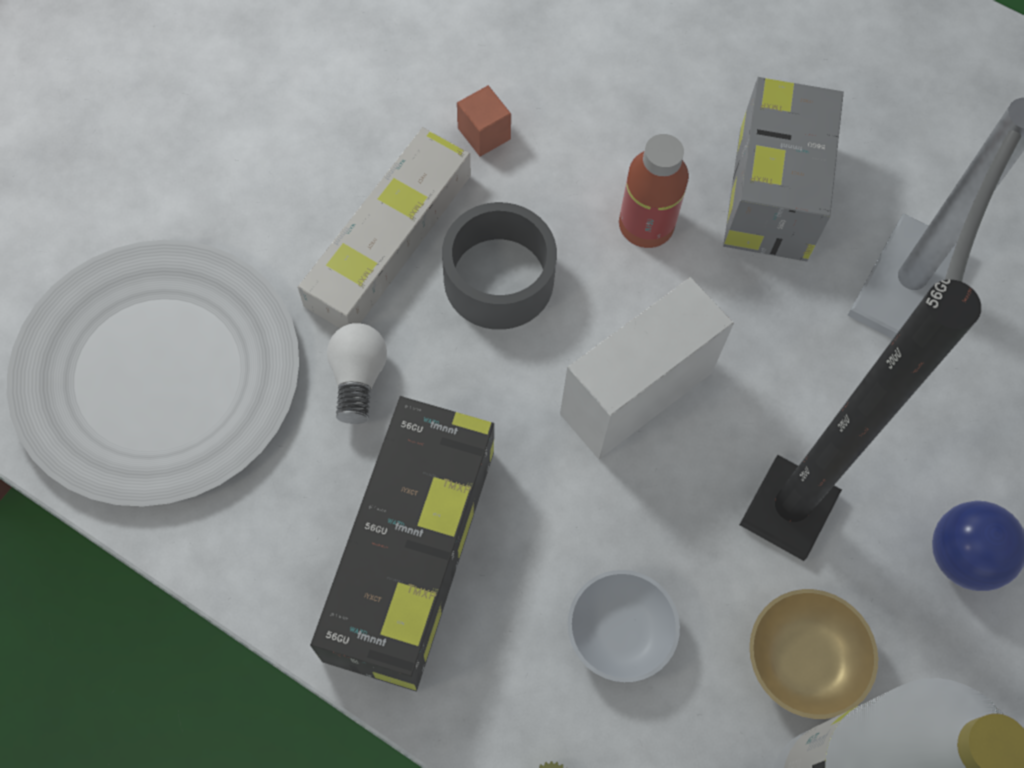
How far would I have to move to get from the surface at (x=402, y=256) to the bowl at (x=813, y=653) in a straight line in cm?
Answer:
44.8
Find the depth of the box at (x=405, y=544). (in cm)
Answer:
87.1
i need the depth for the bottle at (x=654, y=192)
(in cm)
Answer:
96.7
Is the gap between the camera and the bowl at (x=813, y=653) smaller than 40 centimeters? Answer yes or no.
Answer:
no
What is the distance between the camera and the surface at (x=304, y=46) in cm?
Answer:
111.4
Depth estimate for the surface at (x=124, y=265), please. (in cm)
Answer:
101.2
